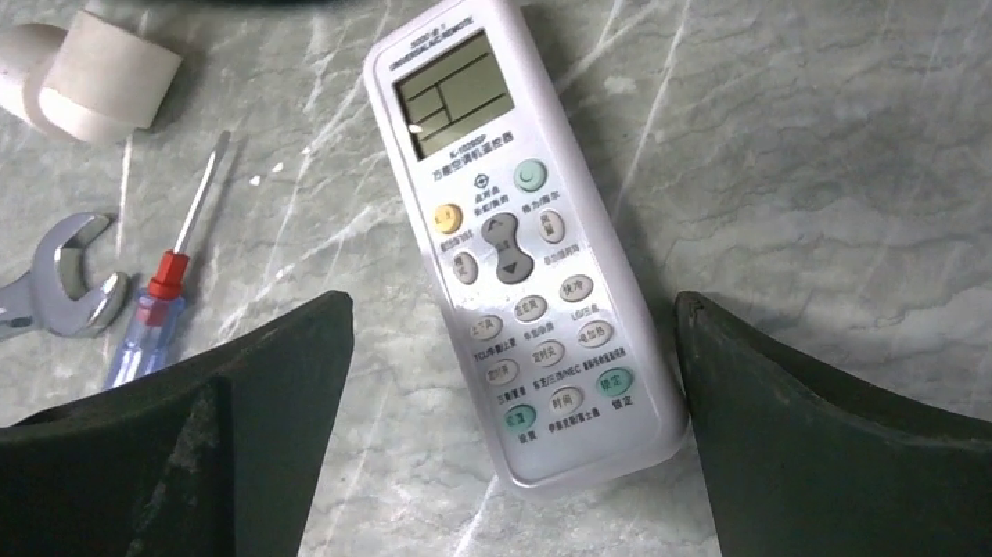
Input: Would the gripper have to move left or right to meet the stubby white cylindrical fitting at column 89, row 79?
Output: left
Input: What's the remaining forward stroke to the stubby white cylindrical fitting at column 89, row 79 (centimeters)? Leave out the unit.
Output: 8.8
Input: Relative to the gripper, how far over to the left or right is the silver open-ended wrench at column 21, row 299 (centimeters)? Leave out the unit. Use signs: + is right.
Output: -20.2
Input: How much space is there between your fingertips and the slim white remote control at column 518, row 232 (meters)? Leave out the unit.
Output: 0.018
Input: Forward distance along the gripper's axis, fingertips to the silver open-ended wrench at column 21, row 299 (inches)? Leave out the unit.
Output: 2.0
